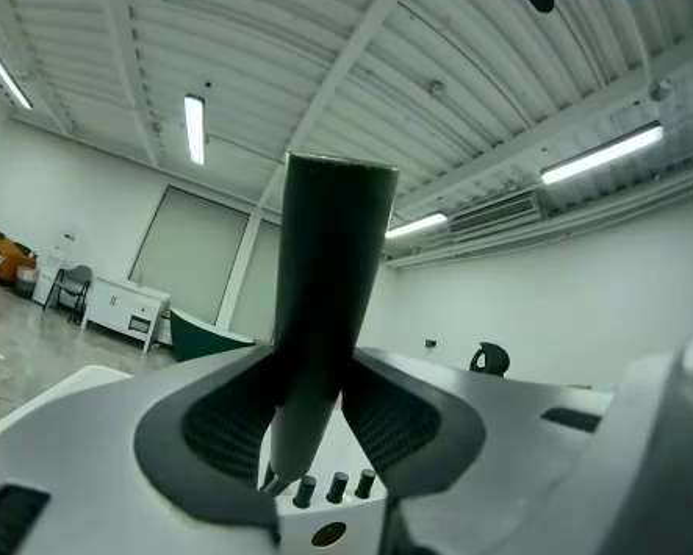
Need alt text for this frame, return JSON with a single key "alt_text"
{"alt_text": "Tilted wide-angle wrist-camera view of a dark cylindrical object between two gripper fingers, in a white-walled room with a corrugated ceiling"}
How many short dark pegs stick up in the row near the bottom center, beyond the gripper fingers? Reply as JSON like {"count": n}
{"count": 3}
In three-dimensional space, how far apart are the spot at pixel (452, 350) and the spot at pixel (424, 193)?
2.60 metres.
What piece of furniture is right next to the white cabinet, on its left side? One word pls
Chair
